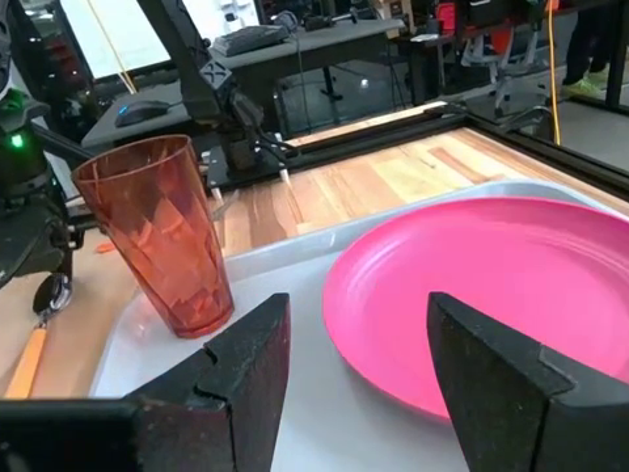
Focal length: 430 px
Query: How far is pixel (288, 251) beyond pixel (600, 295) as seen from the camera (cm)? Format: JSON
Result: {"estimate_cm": 13.4}
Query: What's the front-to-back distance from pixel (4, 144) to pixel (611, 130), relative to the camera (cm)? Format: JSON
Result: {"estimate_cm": 224.3}
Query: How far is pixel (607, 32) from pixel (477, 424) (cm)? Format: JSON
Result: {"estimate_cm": 381.1}
